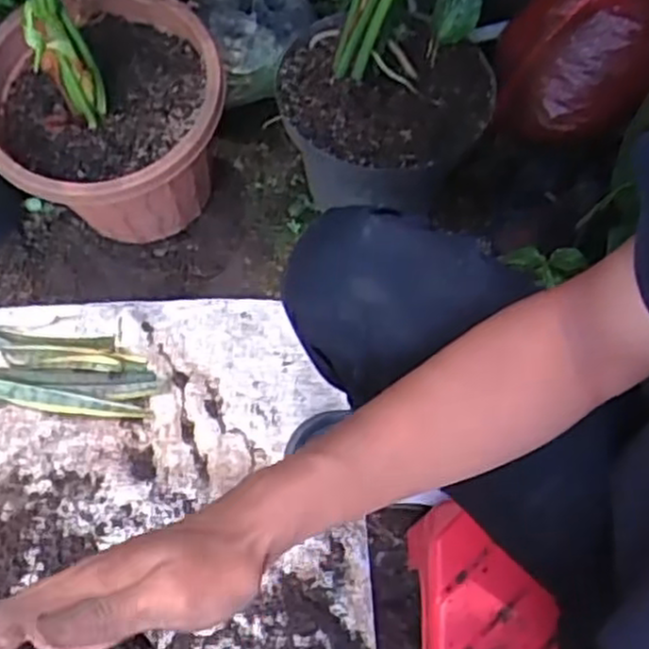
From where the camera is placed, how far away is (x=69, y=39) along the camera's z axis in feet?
2.651

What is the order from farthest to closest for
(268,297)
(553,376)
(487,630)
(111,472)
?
(268,297) → (111,472) → (487,630) → (553,376)

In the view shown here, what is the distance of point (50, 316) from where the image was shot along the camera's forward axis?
101.7 cm

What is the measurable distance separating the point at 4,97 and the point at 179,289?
0.320m

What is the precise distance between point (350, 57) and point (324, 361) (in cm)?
55.2

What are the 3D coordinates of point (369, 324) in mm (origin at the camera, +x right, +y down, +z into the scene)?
(28, 0, 464)

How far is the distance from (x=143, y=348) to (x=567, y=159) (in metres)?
0.648

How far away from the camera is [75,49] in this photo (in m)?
0.821

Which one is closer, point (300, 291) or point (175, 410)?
point (300, 291)

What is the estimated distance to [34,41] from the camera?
739mm

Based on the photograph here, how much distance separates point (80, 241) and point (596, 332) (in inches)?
33.36

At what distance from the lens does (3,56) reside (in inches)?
35.28

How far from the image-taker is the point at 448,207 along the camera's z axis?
1078 mm

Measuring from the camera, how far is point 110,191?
848 mm

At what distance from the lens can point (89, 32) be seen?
97.6cm

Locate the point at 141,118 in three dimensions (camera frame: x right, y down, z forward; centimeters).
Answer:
(-22.1, -24.9, 90.6)

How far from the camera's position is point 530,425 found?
1.420 ft

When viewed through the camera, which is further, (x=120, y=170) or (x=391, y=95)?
(x=391, y=95)

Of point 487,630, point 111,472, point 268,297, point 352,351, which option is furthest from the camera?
point 268,297

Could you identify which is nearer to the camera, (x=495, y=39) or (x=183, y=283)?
(x=183, y=283)

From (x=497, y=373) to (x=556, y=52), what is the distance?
0.769 meters

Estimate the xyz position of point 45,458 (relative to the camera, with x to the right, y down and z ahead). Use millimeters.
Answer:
(-348, 168, 917)

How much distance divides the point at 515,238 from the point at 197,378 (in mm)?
458
